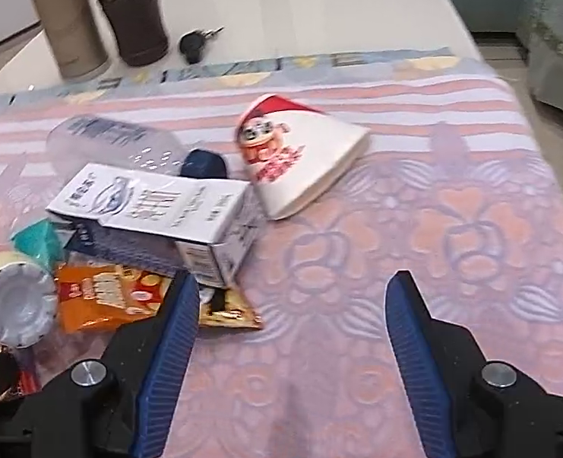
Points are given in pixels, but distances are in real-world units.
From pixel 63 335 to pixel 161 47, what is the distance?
38.5cm

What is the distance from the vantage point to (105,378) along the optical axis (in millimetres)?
80

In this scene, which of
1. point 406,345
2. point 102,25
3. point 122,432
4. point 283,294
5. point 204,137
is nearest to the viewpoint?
point 122,432

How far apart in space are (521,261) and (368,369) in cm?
11.3

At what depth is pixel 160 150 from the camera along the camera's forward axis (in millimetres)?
324

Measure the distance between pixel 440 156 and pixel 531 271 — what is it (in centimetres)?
11.4

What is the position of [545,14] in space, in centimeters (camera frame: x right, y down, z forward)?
(57.8, -45.3, 82.6)

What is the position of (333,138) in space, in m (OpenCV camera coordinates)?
(0.036, -0.062, 0.318)

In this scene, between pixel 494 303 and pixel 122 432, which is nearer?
pixel 122 432

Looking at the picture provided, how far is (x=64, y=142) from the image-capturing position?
34.2 centimetres

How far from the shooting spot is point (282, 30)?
0.535 metres

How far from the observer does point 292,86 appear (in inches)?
16.94

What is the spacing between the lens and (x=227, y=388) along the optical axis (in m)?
0.238

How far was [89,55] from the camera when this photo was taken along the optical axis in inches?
20.47

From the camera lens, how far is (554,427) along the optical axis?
65 millimetres

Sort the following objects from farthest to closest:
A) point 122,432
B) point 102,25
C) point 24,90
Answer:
point 102,25, point 24,90, point 122,432

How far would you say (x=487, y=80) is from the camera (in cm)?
38.6

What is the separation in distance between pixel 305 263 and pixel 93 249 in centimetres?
14.0

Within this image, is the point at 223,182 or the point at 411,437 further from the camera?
the point at 223,182

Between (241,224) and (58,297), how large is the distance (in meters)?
0.118

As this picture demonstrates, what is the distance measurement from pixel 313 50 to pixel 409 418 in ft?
1.307

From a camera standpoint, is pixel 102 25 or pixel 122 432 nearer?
pixel 122 432

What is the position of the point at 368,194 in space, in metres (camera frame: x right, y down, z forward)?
(0.059, -0.023, 0.313)
